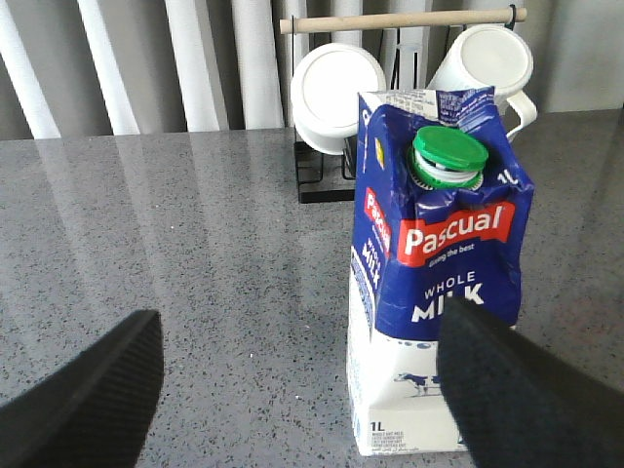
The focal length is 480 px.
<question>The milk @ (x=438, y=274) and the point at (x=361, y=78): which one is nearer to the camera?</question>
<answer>milk @ (x=438, y=274)</answer>
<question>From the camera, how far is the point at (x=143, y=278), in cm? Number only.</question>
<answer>42.6</answer>
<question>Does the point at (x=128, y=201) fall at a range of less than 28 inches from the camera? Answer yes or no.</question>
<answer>Yes</answer>
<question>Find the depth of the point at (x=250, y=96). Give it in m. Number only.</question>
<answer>0.666</answer>
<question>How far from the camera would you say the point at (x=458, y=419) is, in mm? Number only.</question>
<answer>98</answer>
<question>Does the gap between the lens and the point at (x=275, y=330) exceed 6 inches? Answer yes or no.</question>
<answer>Yes</answer>
